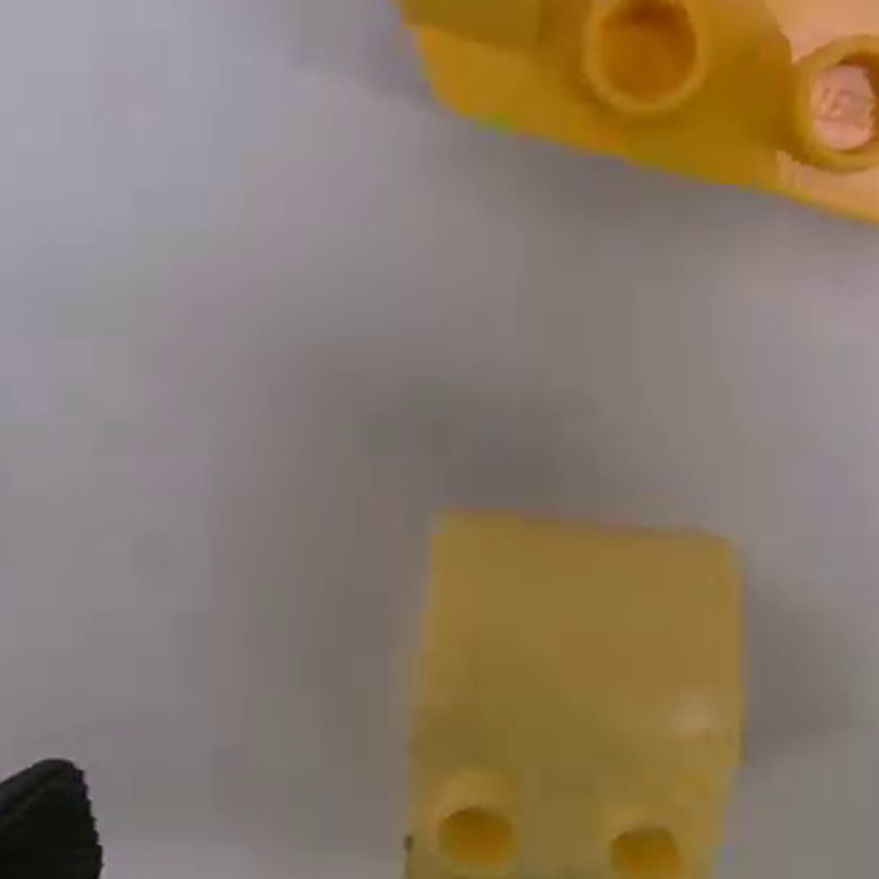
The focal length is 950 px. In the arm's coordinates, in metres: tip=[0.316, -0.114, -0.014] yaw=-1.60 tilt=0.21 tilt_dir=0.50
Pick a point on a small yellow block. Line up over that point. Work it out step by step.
Small yellow block: pixel (574, 751)
Going straight down, the gripper lands at: (545, 809)
Error right in the image ≈ 0.004 m
Error up in the image ≈ 0.011 m
Image right, in the arm's axes = (cos(yaw), sin(yaw)) = (cos(-1.60), sin(-1.60)) = (-0.029, -1.000)
Image up, in the arm's axes = (-sin(yaw), cos(yaw)) = (1.000, -0.029)
Move = error right × image right + error up × image up = 0.004 × (-0.029, -1.000) + 0.011 × (1.000, -0.029) = (0.011, -0.004) m
New position = tip + move = (0.316, -0.114) + (0.011, -0.004) = (0.327, -0.118) m
Length of the move = √(0.011² + (-0.004)²) = 0.012 m
Lined up already (within 0.02 m)? 0.012 < 0.02, so yes
